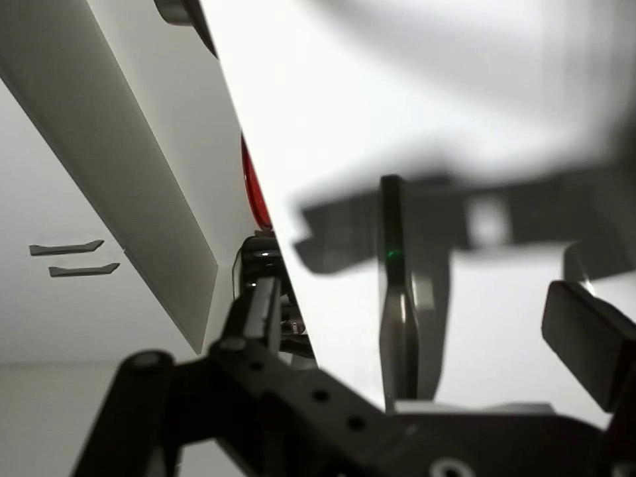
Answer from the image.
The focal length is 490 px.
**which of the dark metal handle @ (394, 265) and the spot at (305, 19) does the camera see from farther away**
The dark metal handle @ (394, 265) is the farther one.

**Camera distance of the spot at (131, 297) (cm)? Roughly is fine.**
I'd say 119 centimeters.

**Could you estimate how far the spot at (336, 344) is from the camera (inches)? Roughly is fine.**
Looks like 9 inches.

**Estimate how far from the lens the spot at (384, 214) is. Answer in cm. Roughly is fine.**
About 15 centimeters from the camera.

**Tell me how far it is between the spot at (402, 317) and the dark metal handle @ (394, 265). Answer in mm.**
The distance is about 30 millimeters.

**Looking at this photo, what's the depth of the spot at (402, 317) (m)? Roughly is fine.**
Somewhere near 0.19 meters.

